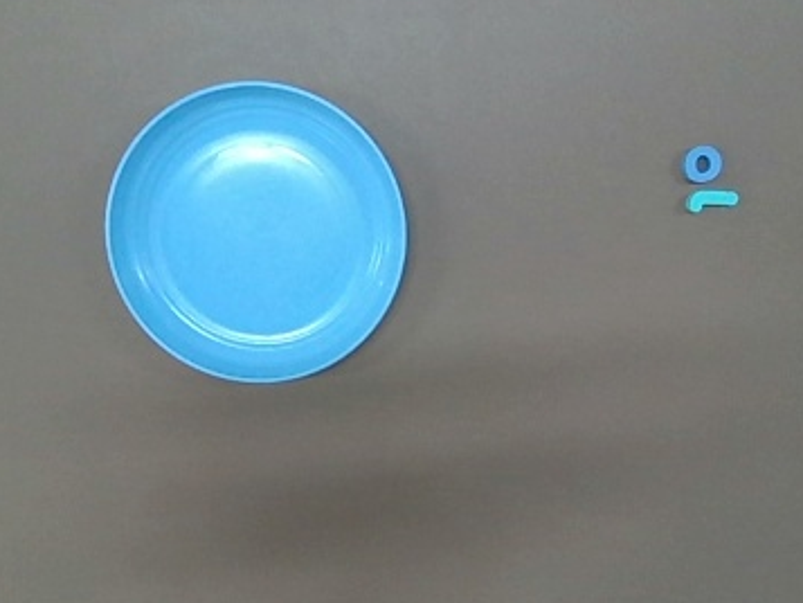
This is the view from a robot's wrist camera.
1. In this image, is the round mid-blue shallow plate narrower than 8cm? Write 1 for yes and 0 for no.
0
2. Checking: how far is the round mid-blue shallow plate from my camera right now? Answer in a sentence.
It's 59cm away.
